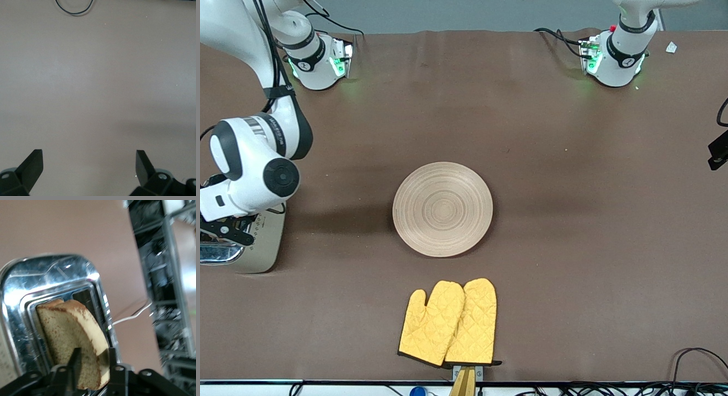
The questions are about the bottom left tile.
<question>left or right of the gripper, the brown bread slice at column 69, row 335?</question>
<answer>Left.</answer>
